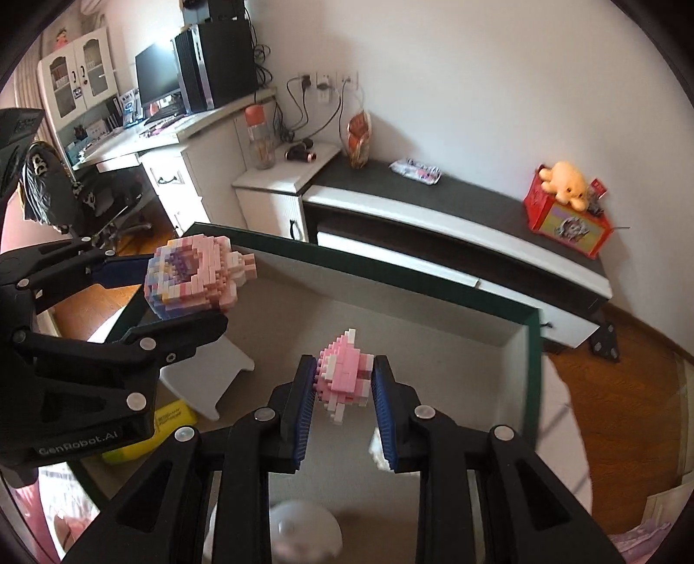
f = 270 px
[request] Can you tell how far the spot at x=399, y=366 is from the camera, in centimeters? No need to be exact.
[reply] 18 cm.
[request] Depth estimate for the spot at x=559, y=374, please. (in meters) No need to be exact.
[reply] 0.84 m.
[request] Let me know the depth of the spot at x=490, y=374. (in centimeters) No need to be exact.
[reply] 17 cm.
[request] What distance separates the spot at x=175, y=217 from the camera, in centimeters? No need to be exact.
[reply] 94 cm.
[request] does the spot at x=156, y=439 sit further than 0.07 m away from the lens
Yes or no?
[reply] Yes.
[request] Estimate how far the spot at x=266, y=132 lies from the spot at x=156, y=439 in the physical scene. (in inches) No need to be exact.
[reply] 39 in.
